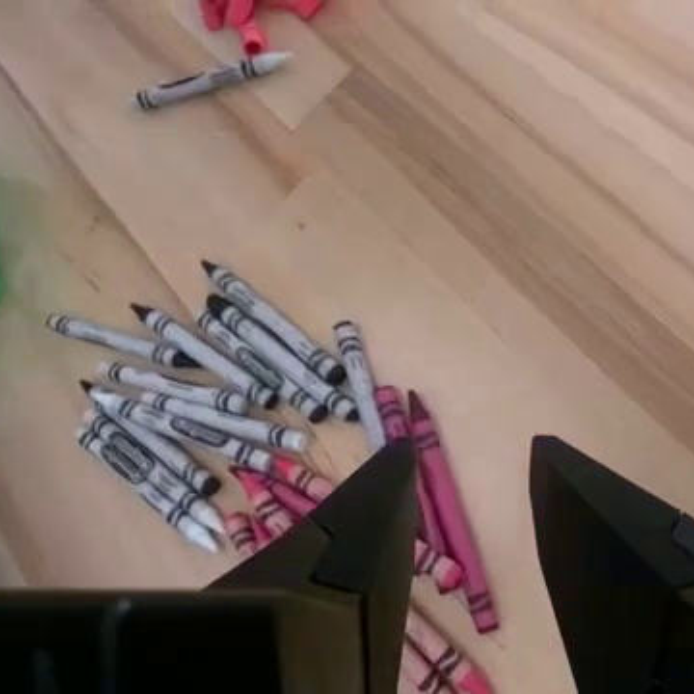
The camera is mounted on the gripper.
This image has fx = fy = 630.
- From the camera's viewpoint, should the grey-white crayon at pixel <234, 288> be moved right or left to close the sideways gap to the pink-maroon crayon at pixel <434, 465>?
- Right.
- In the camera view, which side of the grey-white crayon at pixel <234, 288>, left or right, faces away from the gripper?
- Left.
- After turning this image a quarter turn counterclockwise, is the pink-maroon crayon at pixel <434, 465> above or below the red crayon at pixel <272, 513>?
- Above.
